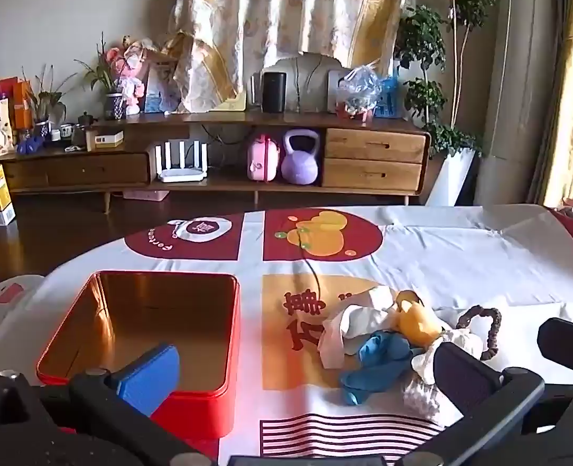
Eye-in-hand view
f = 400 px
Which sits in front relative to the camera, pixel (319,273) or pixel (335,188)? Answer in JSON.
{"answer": "pixel (319,273)"}

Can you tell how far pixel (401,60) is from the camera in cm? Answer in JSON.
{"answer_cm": 182}

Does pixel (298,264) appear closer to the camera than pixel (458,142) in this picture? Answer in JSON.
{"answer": true}

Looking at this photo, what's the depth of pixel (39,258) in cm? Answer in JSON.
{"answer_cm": 155}

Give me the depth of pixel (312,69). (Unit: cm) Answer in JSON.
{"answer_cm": 203}

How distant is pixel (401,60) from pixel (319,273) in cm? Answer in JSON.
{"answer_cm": 164}

